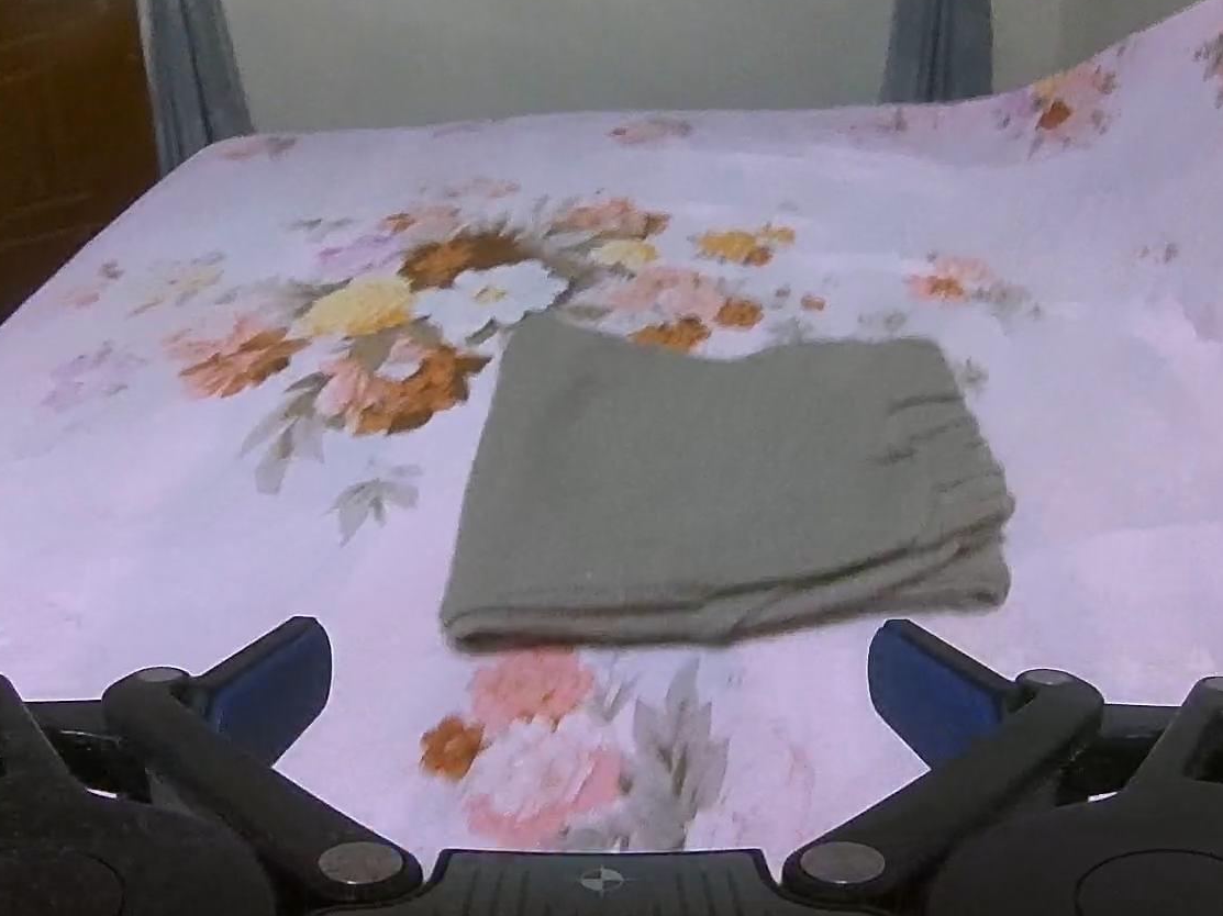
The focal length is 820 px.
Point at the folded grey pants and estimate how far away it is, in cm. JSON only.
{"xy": [719, 500], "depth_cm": 42.9}
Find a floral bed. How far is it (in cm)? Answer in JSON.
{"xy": [54, 549], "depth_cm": 44.8}
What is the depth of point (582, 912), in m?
0.056
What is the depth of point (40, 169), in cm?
185.6
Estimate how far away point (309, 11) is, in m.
1.738
